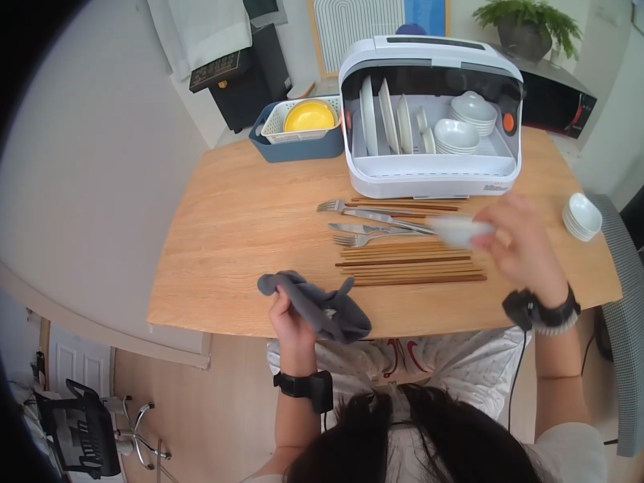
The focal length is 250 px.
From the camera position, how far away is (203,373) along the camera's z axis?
1263mm

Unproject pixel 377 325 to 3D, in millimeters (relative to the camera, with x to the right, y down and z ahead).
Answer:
(87, 135, 376)

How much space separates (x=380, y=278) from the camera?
1.354ft

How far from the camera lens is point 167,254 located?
591 mm

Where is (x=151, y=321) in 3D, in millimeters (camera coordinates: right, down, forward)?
(-477, 199, 533)

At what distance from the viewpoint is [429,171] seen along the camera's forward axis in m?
0.47

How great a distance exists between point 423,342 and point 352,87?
82.1cm

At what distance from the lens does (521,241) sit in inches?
7.09

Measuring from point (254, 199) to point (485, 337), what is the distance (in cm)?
68.3

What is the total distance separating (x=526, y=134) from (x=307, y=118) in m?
0.63

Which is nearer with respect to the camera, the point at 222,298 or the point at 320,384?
the point at 320,384

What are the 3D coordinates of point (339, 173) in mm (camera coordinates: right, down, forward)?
(39, -163, 573)

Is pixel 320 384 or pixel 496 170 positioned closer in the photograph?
pixel 320 384

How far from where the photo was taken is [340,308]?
36.1cm

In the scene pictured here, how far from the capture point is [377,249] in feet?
1.46

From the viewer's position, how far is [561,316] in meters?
0.17

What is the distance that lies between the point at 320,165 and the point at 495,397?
0.71 m

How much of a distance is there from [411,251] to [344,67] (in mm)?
358

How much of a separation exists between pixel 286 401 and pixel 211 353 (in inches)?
48.31

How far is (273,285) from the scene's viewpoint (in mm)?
347
